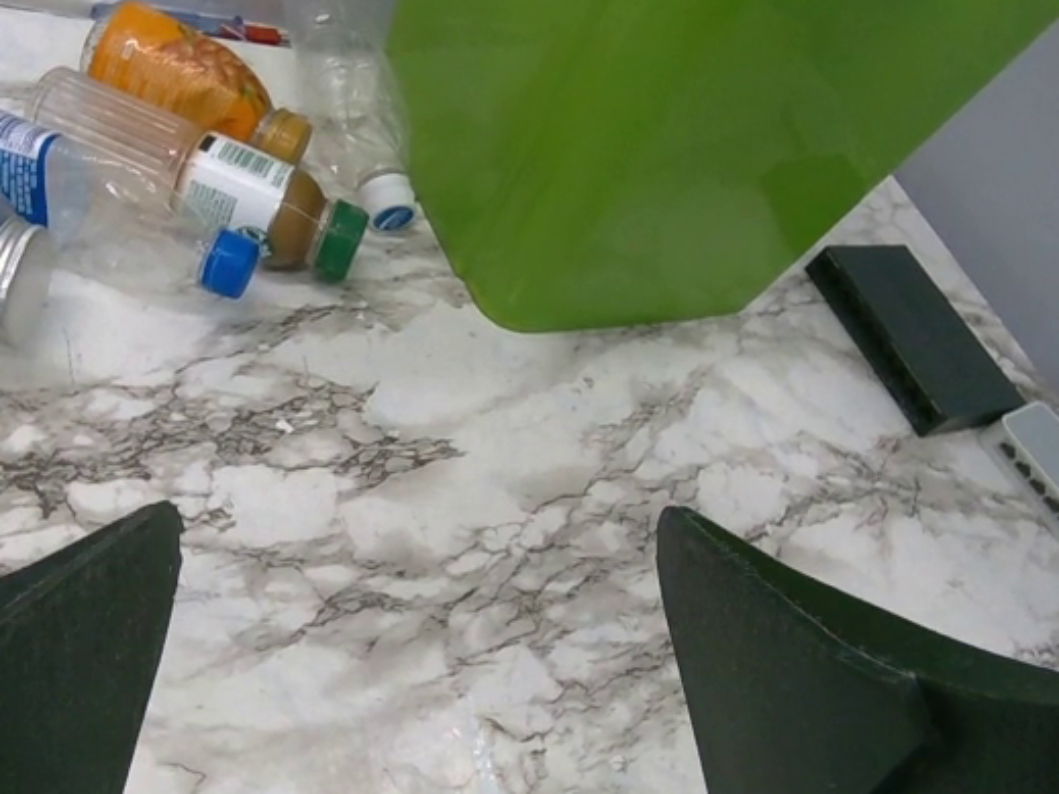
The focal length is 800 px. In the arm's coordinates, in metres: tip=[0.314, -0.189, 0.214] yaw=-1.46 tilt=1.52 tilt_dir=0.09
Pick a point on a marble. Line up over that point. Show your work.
Marble: at (417, 699)
Where the gripper would land: (256, 773)
Offset right in the picture ≈ 0.062 m
Offset up in the picture ≈ 0.034 m
Picture right, in the arm's axes = (cos(yaw), sin(yaw)) = (cos(-1.46), sin(-1.46)) = (0.111, -0.994)
Picture up, in the arm's axes = (-sin(yaw), cos(yaw)) = (0.994, 0.111)
Move = offset right · picture right + offset up · picture up = 0.062 · (0.111, -0.994) + 0.034 · (0.994, 0.111) = (0.041, -0.058) m
New position = tip + move = (0.314, -0.189) + (0.041, -0.058) = (0.355, -0.247) m
Distance to move = √(0.041² + (-0.058)²) = 0.071 m
Lined up already (within 0.02 m)? 0.071 ≥ 0.02, so no
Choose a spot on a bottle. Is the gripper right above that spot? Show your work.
Bottle: at (141, 47)
Where the gripper would land: (256, 773)
Offset right in the picture ≈ -0.117 m
Offset up in the picture ≈ 0.327 m
Picture right, in the arm's axes = (cos(yaw), sin(yaw)) = (cos(-1.46), sin(-1.46)) = (0.111, -0.994)
Picture up, in the arm's axes = (-sin(yaw), cos(yaw)) = (0.994, 0.111)
Move = offset right · picture right + offset up · picture up = -0.117 · (0.111, -0.994) + 0.327 · (0.994, 0.111) = (0.312, 0.153) m
New position = tip + move = (0.314, -0.189) + (0.312, 0.153) = (0.626, -0.036) m
Distance to move = √(0.312² + 0.153²) = 0.347 m
Lined up (within 0.02 m)? 0.347 ≥ 0.02, so no
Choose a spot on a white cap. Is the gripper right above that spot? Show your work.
White cap: at (386, 194)
Where the gripper would land: (256, 773)
Offset right in the picture ≈ 0.025 m
Offset up in the picture ≈ 0.307 m
Picture right, in the arm's axes = (cos(yaw), sin(yaw)) = (cos(-1.46), sin(-1.46)) = (0.111, -0.994)
Picture up, in the arm's axes = (-sin(yaw), cos(yaw)) = (0.994, 0.111)
Move = offset right · picture right + offset up · picture up = 0.025 · (0.111, -0.994) + 0.307 · (0.994, 0.111) = (0.308, 0.009) m
New position = tip + move = (0.314, -0.189) + (0.308, 0.009) = (0.622, -0.180) m
Distance to move = √(0.308² + 0.009²) = 0.308 m
Lined up (within 0.02 m)? 0.308 ≥ 0.02, so no
